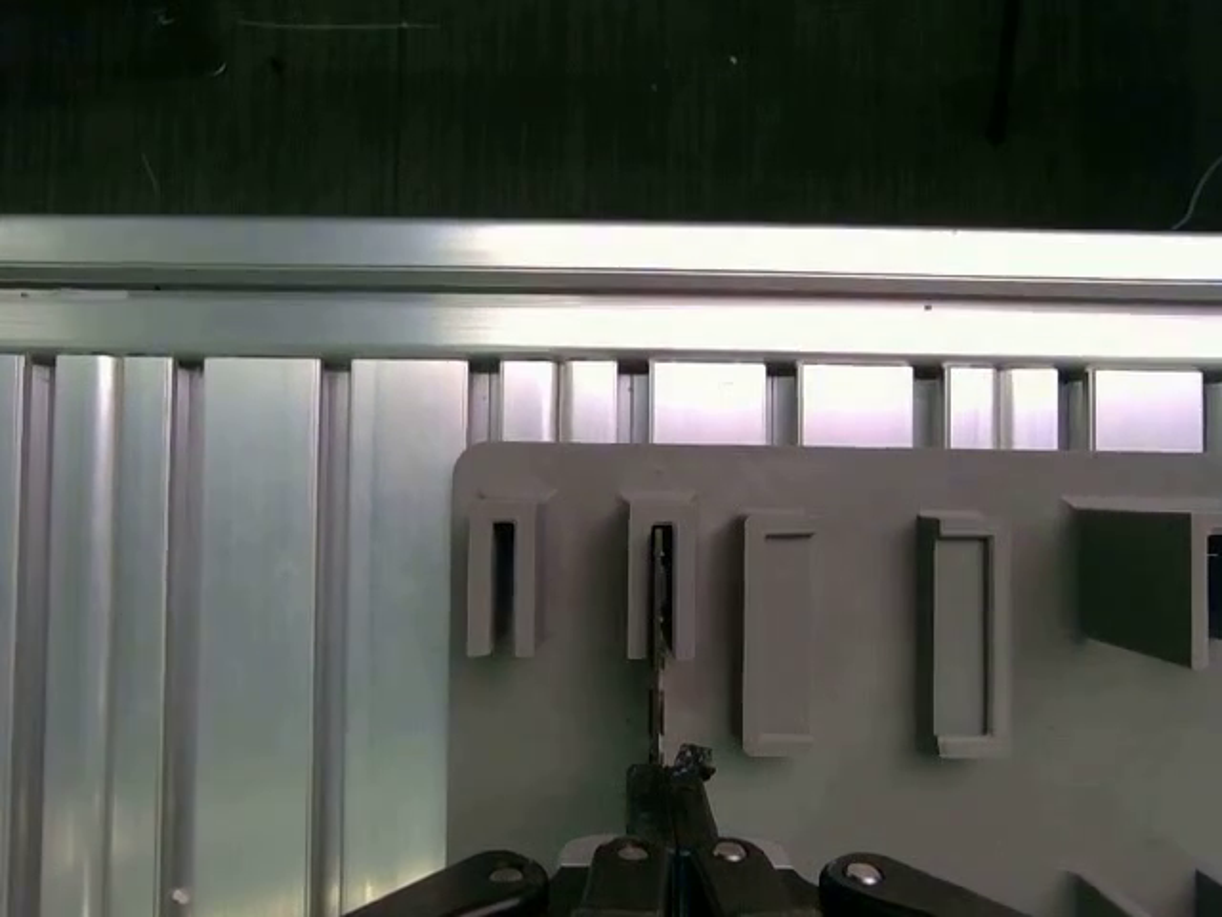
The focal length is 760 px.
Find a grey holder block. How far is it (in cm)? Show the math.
Pixel: (961, 545)
Edge pixels: (962, 512), (966, 756)
Span in pixels = sqrt((966 - 962)^2 + (756 - 512)^2) = 244 px
Actual span: about 5.9 cm
Depth = focal length * actual span / span in pixels = 760 * 5.9 / 244 = 18.4 cm
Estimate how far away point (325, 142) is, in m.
1.007
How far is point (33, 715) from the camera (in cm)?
19.8
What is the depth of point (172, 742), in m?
0.199
